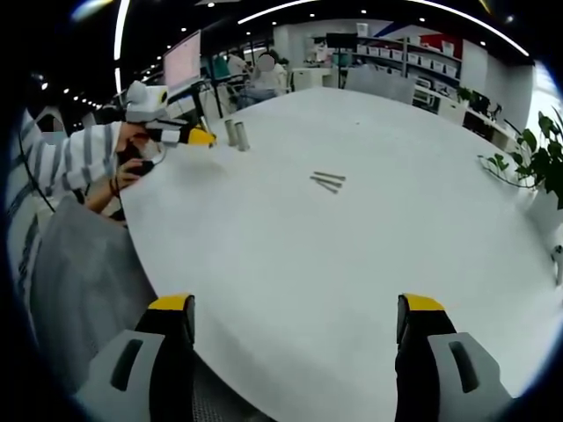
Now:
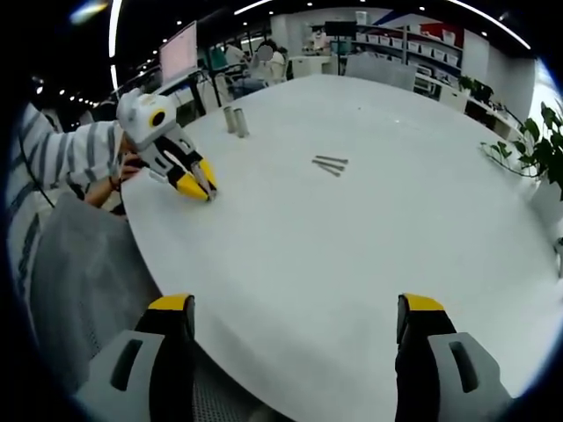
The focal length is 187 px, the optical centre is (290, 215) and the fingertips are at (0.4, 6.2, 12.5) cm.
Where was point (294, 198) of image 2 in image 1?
[291, 213]
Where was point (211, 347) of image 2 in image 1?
[208, 354]
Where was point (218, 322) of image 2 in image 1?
[218, 324]
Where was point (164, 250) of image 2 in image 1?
[163, 257]
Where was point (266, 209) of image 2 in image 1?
[264, 223]
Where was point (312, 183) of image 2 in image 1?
[310, 198]
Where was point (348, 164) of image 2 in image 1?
[346, 181]
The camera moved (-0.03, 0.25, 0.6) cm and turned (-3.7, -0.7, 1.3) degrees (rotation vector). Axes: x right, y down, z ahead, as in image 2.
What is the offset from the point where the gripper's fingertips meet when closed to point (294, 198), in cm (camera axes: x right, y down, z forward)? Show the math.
Match in image 1: (291, 213)
Lens distortion: small
Corrected for the turn = (291, 213) rotated by (3.7, 0.7, -1.3) degrees = (293, 201)
Shift in y = 201 - 198 = 3 px, too small to triangulate
Estimated depth: about 24.1 cm
Right of the camera = (x - centre x) * depth / focal length = (294 - 290) * 24.1 / 187 = 0.5 cm
Down from the camera = (y - centre y) * depth / focal length = (198 - 215) * 24.1 / 187 = -2.2 cm
Offset = (right, down, depth) - fingertips = (0.5, -2.2, 24.1) - (0.4, 6.2, 12.5) = (0.1, -8.4, 11.6) cm
Between the fingers? no
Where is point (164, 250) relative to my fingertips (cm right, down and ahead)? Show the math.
Match in image 1: (163, 257)
Lens distortion: too large to triangulate
Estimated depth: about 20.9 cm
Right of the camera: about -17.0 cm
Down from the camera: about 4.7 cm
Offset = (right, down, depth) - fingertips = (-17.0, 4.7, 20.9) - (0.4, 6.2, 12.5) = (-17.4, -1.5, 8.4) cm
Between the fingers? no
